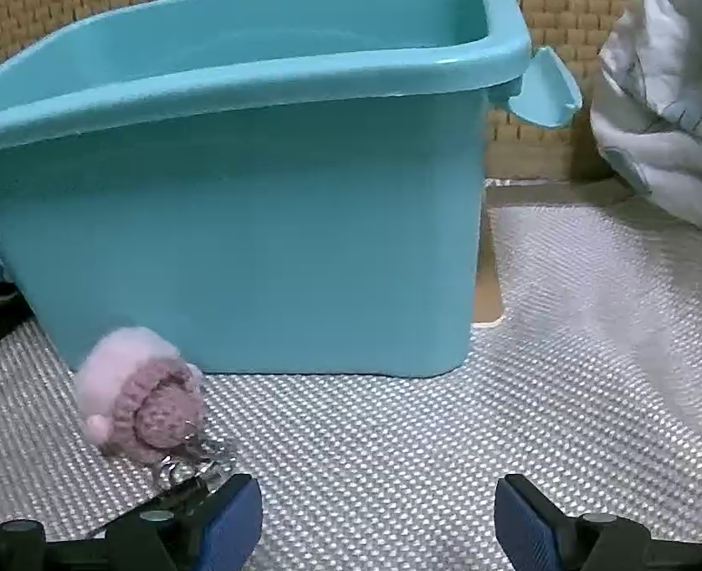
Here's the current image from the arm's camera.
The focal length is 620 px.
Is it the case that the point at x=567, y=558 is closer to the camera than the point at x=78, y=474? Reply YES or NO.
YES
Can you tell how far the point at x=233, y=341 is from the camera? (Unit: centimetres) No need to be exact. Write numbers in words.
twenty-eight centimetres
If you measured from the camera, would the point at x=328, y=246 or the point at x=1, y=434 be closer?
the point at x=328, y=246
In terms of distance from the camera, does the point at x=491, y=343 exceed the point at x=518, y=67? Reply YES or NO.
YES
